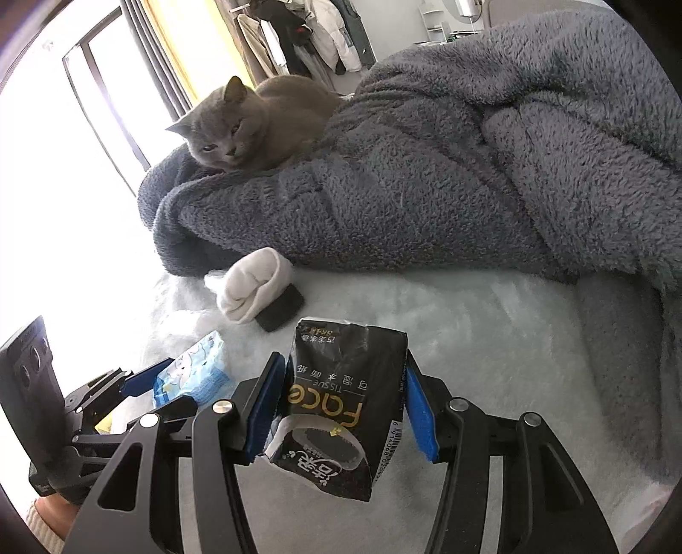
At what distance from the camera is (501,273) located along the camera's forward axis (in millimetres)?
190

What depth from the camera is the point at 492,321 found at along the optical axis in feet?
0.542

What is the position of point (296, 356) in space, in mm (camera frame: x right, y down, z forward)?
(-19, 30, 110)

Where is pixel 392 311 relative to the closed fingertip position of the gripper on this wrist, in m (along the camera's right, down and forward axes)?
(0.039, -0.018, 0.072)

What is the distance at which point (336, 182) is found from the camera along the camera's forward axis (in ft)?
0.729

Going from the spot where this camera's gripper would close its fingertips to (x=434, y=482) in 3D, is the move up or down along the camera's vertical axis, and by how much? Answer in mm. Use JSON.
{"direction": "down", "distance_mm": 71}

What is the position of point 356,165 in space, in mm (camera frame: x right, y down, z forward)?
(15, -113, 224)

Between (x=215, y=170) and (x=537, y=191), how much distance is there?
1.087ft

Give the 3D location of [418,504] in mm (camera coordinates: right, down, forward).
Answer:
(42, 118, 101)

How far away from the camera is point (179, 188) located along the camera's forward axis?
251 millimetres

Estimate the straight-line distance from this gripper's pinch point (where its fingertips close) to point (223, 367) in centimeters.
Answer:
8.2

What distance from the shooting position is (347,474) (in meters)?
0.078

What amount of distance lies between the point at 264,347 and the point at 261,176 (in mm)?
185

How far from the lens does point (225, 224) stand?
0.798 feet

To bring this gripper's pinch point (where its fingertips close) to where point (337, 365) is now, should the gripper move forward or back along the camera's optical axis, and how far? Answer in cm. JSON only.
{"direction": "back", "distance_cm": 2.4}

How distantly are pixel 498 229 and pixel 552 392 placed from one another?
12.1 centimetres

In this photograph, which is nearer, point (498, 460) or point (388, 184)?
point (498, 460)

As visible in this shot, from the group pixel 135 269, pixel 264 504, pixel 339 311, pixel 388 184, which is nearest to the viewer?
pixel 264 504

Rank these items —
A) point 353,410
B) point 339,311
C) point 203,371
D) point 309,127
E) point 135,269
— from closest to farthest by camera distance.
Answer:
point 353,410
point 203,371
point 339,311
point 309,127
point 135,269

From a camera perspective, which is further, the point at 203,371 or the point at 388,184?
the point at 388,184

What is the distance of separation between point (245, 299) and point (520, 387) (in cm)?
21.6

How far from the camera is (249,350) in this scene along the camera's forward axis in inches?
8.52

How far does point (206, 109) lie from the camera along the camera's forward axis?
0.225 meters

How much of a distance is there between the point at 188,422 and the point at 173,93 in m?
2.016

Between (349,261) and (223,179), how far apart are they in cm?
17.3

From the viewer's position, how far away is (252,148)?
10.51 inches

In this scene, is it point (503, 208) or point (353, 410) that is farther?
point (503, 208)
